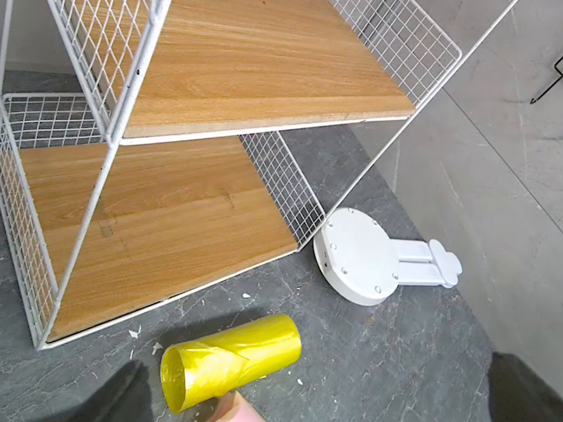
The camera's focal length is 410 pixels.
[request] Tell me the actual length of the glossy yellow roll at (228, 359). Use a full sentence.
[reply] The longest measurement of the glossy yellow roll at (228, 359) is around 0.132 m.
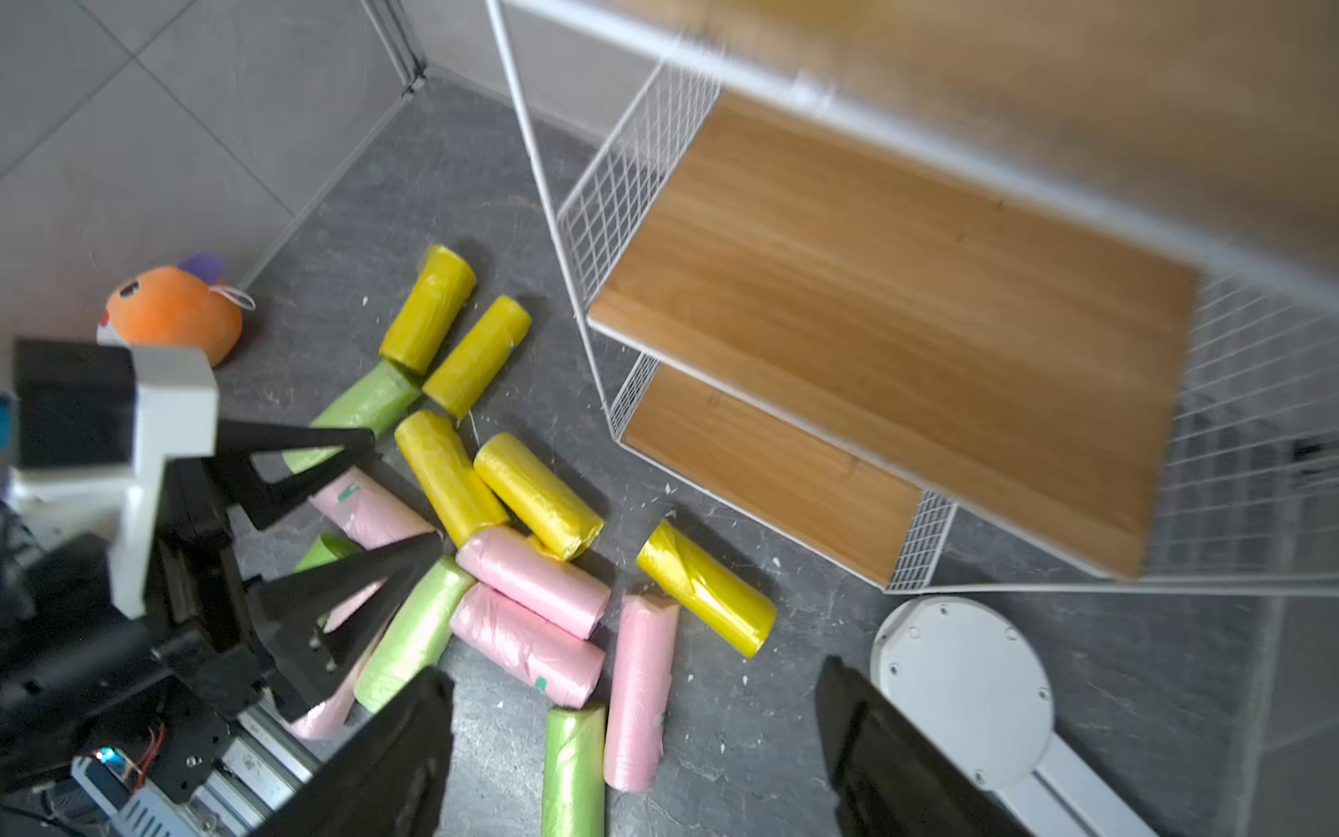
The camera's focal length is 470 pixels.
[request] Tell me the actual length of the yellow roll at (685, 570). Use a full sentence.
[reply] The longest measurement of the yellow roll at (685, 570) is around 0.128 m.
